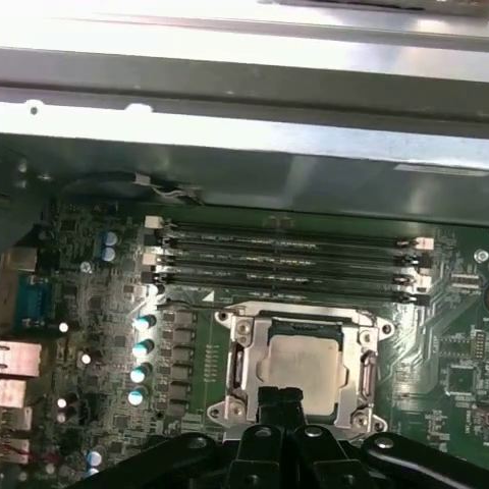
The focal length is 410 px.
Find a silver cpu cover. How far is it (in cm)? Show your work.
Pixel: (319, 350)
Opposite edges: (228, 363), (376, 375)
Size in the image = √((376 − 228)² + (375 − 363)²) = 148 px
Physical size ≈ 8.3 cm
Distance from the camera = focal length × physical size ÷ size in the image = 410 × 8.3 ÷ 148 = 23.0 cm
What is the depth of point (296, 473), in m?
0.11
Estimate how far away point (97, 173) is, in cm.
17.9
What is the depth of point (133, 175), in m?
0.19
